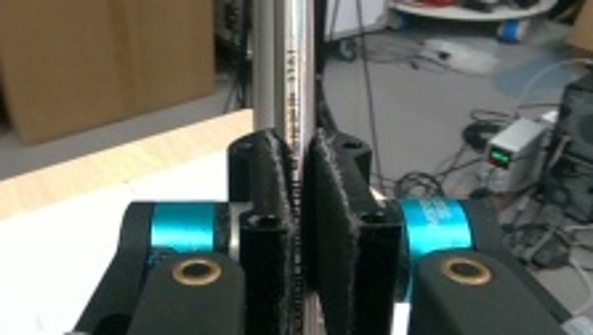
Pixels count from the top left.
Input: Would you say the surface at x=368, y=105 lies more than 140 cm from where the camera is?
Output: yes
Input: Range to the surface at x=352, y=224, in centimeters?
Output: 8.1
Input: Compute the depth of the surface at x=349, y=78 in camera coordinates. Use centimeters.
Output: 246.0
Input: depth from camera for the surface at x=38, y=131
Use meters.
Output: 1.866
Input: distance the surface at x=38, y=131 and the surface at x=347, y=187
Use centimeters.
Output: 198.6
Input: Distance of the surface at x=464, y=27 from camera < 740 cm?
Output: yes
